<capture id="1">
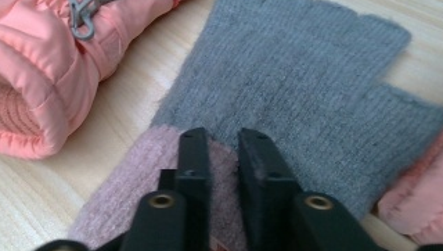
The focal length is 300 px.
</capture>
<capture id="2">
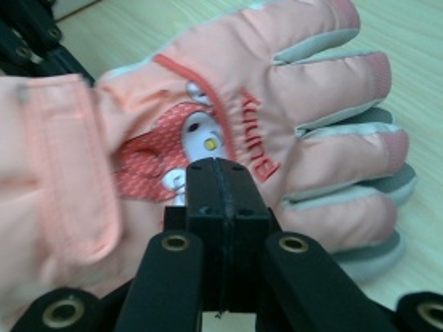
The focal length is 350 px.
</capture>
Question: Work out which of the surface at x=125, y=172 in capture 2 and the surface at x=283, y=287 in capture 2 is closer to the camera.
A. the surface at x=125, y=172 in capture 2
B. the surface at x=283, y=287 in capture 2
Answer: B

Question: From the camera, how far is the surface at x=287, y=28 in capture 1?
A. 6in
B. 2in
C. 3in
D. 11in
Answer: A

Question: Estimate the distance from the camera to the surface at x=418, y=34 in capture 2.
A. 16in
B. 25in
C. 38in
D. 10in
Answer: D

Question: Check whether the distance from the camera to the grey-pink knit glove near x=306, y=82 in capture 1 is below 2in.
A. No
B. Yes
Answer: A

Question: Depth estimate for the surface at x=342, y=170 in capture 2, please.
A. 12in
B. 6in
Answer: B

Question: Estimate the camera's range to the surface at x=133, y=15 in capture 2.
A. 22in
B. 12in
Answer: B

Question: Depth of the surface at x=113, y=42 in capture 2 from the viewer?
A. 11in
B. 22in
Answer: A

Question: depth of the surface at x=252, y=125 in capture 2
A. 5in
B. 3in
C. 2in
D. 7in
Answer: A

